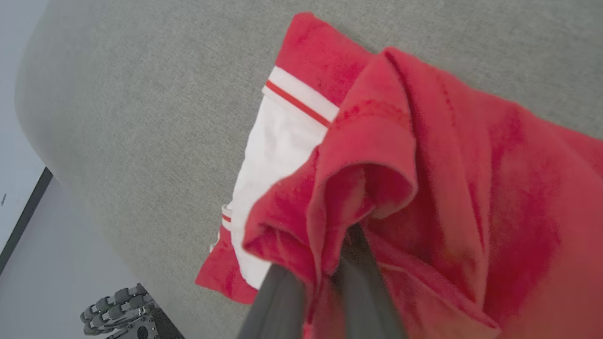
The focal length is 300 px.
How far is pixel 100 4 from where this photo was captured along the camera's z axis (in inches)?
12.48

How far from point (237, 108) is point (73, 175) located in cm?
22.8

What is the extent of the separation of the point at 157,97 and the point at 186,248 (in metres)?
0.131

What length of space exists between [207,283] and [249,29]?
191 mm

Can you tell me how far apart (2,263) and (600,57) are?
54.50 inches

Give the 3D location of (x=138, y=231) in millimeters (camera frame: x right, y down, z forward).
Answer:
(-144, 55, 271)

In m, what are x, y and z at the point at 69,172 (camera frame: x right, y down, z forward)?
(-0.253, 0.003, 0.330)

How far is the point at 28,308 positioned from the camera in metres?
0.871

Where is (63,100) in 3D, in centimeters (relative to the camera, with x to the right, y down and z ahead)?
(-26.7, -7.8, 33.6)

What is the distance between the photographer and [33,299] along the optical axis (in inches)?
34.09

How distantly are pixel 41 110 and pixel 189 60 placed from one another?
0.813 feet

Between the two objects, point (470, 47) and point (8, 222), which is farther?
point (8, 222)

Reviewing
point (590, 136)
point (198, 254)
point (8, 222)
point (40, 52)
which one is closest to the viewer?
point (590, 136)

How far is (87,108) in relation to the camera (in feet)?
1.022

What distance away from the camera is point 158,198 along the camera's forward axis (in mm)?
255

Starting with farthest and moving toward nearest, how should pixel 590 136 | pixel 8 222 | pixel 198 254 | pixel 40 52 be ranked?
pixel 8 222, pixel 40 52, pixel 198 254, pixel 590 136

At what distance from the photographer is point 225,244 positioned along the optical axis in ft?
0.677

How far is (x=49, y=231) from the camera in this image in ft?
2.860

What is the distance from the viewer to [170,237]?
0.249m

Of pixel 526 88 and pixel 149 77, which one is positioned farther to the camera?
pixel 149 77

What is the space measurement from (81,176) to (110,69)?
11.5 cm

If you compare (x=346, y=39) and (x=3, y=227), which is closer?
(x=346, y=39)

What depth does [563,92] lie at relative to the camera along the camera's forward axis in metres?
0.141
